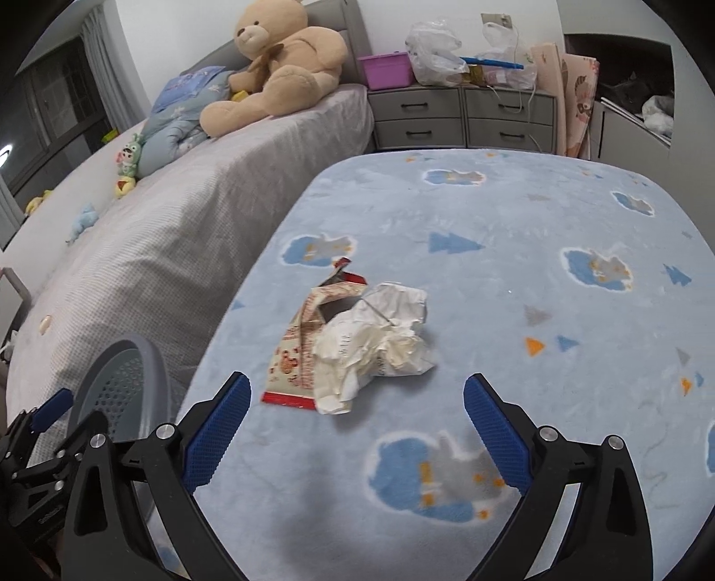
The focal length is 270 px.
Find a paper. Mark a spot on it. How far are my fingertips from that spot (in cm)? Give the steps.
Where the fingertips would meet: at (360, 375), depth ~ 12.9 cm
Paper: at (371, 339), depth ~ 16.4 cm
Forward = object depth - fingertip depth = 16.4 - 12.9 = 3.5 cm
Right of the fingertips ~ 0.7 cm
Down from the fingertips ~ -1.2 cm
Straight-line distance = sqrt(forward**2 + right**2 + down**2) = sqrt(3.5**2 + 0.7**2 + (-1.2)**2) = 3.8 cm
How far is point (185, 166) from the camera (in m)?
0.638
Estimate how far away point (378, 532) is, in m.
0.114
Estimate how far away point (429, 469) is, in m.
0.134
